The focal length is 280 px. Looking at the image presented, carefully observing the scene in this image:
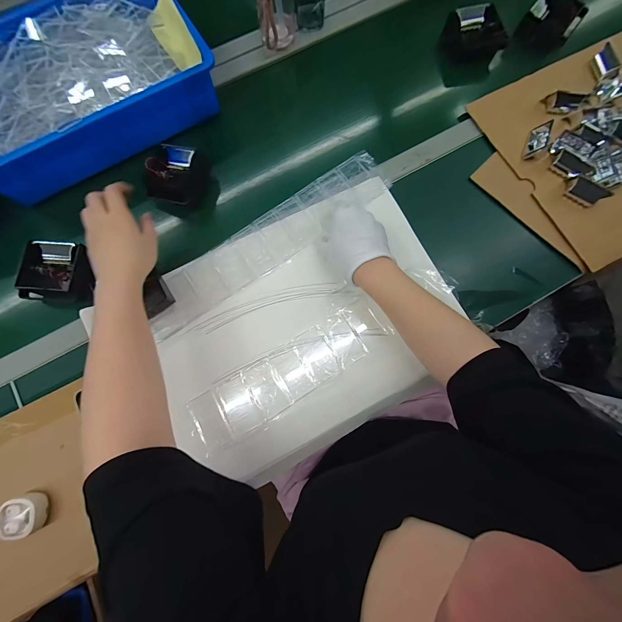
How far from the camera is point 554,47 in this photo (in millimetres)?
621

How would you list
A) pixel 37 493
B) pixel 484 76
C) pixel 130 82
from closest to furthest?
pixel 37 493, pixel 130 82, pixel 484 76

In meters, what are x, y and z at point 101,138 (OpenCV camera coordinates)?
(-0.328, -0.268, 0.442)

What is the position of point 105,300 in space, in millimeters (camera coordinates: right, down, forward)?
(-235, -11, 320)

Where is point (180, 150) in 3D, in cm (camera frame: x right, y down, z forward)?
(-23.4, -28.3, 50.5)

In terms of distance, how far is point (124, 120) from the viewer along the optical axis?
44.3cm

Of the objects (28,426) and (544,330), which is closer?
(28,426)

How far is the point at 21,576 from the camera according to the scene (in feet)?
1.41

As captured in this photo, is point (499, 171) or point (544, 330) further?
point (544, 330)

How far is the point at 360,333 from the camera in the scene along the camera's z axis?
1.530 feet

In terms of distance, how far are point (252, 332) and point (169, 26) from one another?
0.55 metres

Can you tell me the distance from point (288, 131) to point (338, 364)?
57.8 cm

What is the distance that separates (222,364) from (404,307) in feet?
0.93

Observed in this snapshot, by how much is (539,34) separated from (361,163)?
1.612ft

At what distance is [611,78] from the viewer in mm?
577

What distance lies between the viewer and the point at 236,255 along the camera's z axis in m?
0.47

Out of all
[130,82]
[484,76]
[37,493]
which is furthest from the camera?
[484,76]

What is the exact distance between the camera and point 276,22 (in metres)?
0.55

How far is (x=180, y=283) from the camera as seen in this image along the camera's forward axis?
1.515 feet

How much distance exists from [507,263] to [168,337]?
56.5cm

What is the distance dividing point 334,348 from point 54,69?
0.65 metres

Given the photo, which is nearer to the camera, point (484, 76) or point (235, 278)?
point (235, 278)

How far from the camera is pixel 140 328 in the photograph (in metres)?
0.34
